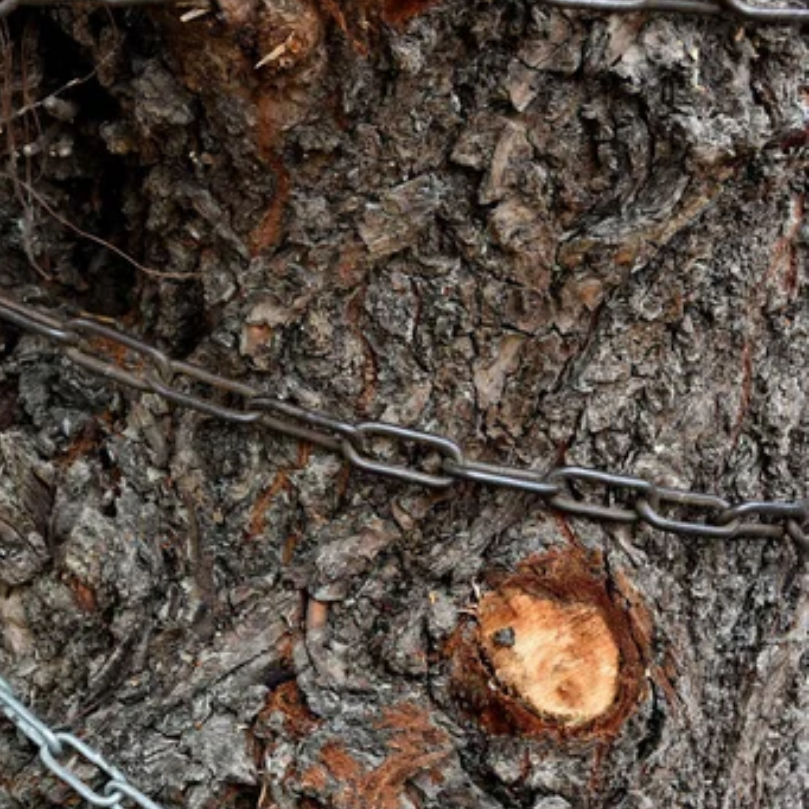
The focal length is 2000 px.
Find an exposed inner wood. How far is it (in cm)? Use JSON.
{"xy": [551, 653], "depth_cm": 87.5}
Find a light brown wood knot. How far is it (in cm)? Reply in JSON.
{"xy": [551, 651], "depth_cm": 87.5}
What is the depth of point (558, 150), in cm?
86.2
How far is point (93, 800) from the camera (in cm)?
88.6
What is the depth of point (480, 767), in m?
0.885
